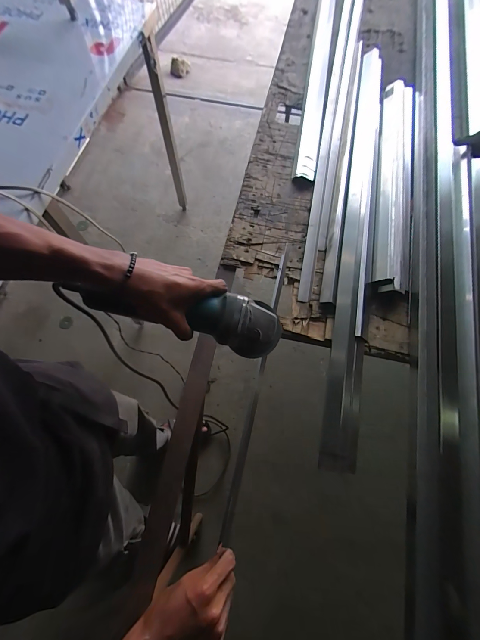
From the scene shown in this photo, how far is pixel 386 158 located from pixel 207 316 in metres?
0.610

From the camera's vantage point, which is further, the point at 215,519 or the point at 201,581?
the point at 215,519

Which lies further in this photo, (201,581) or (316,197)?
(316,197)

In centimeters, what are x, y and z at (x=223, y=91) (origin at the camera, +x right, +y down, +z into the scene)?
(-11.4, -157.3, 203.4)

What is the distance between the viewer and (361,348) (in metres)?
0.527

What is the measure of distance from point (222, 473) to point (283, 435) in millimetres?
284

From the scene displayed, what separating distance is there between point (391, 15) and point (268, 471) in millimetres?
1631

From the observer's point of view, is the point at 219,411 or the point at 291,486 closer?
the point at 291,486

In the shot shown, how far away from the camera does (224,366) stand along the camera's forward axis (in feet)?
4.379

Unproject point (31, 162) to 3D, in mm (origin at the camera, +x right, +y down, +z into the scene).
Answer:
(-528, -399, 749)

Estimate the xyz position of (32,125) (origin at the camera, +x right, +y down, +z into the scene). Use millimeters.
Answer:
(-497, -465, 707)

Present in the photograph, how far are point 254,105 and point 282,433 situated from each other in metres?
2.108

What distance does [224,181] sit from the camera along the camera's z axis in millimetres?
1685

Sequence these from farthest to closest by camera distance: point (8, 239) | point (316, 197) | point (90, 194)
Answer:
1. point (90, 194)
2. point (316, 197)
3. point (8, 239)

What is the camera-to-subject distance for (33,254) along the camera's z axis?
1.008ft

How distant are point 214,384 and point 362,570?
843 millimetres

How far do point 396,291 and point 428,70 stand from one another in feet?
2.277

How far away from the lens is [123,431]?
53.5 cm

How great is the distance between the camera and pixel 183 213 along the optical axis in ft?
5.383

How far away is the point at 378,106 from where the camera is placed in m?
0.765

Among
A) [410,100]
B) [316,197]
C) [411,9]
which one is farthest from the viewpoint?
[411,9]

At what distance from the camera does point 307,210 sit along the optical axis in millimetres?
656

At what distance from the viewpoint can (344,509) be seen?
106.6 centimetres
